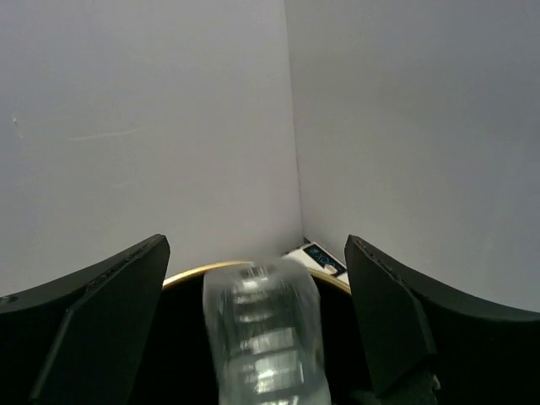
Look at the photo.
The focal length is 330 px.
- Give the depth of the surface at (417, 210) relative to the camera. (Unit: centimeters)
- About 44.0 centimeters.
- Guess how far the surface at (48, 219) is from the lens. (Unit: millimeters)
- About 469 millimeters.
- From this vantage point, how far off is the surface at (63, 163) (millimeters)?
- About 452 millimeters.
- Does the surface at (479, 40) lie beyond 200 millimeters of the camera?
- Yes.
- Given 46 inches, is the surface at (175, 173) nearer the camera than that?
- Yes.
